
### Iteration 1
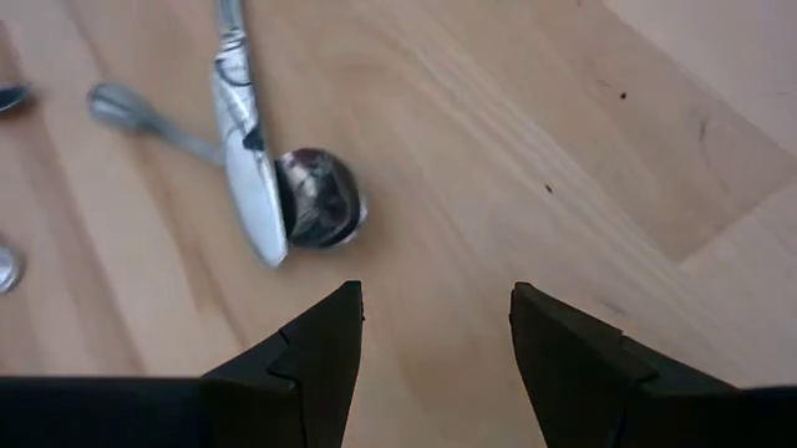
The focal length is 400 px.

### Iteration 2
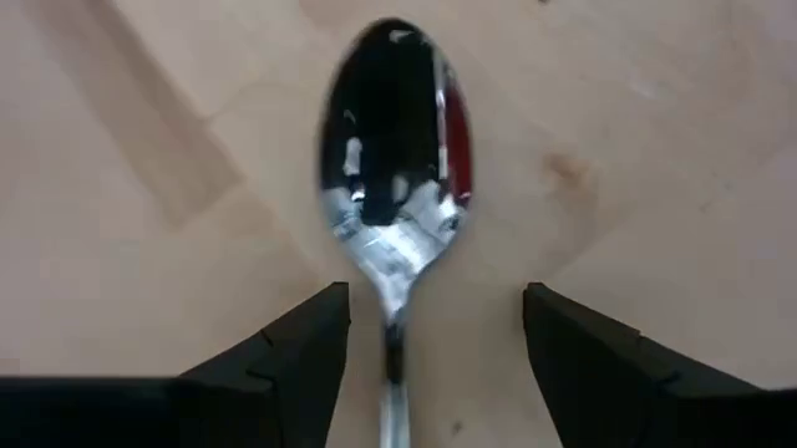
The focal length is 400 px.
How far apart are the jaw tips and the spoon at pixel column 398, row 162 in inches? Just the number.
1.5
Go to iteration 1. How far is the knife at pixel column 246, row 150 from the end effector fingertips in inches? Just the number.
4.1
